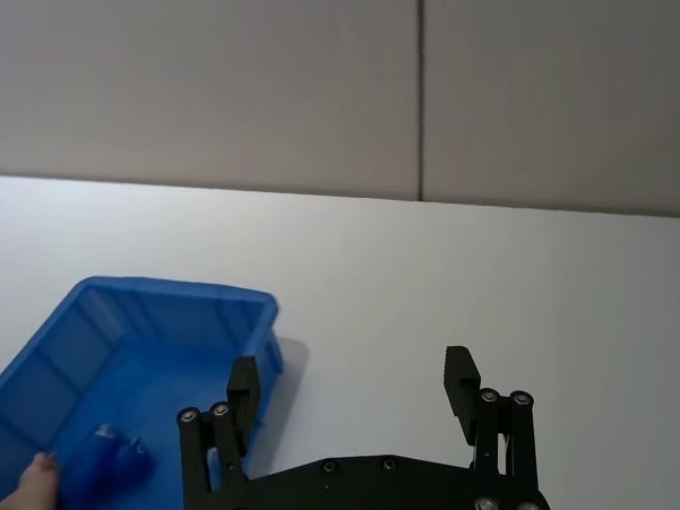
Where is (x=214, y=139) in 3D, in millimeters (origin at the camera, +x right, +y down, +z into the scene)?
(-154, -142, 545)

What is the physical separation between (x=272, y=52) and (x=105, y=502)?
414 millimetres

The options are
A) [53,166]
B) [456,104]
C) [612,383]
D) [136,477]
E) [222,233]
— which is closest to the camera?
[136,477]

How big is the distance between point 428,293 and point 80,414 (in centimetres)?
31.4

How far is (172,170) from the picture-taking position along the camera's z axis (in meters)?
0.601

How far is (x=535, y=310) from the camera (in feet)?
1.282

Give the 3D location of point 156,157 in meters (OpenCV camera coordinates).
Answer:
(-0.245, -0.130, 0.592)

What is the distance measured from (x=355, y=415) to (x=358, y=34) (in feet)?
1.104

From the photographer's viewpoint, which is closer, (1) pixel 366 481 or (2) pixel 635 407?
(1) pixel 366 481

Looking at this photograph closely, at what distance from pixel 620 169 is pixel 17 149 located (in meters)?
0.788

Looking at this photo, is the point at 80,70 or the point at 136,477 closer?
the point at 136,477

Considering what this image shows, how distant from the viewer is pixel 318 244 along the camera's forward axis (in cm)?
48.2

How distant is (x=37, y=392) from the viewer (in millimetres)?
331

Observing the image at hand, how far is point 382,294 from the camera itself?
1.386 feet

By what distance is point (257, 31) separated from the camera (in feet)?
1.429

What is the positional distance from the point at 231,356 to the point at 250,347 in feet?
0.289

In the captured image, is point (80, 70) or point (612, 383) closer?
point (612, 383)

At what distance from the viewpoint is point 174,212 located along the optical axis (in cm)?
55.5

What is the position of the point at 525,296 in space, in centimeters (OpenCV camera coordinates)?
(16.7, 3.8, 40.2)

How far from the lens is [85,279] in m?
0.372

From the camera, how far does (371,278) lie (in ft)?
1.438

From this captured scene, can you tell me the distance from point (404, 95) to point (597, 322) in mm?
274

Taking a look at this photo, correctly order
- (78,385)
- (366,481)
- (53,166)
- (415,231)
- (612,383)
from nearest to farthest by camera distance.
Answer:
(366,481), (612,383), (78,385), (415,231), (53,166)
